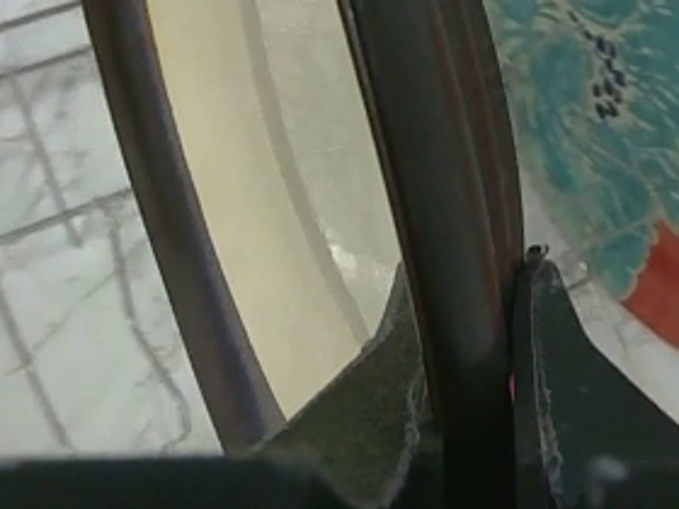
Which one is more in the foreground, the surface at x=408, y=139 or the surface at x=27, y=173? the surface at x=408, y=139
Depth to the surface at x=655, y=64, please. approx. 314 mm
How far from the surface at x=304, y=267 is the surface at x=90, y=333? approx. 195 mm
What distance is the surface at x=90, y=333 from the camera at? approx. 400 mm
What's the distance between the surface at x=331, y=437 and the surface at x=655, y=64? approx. 268 mm
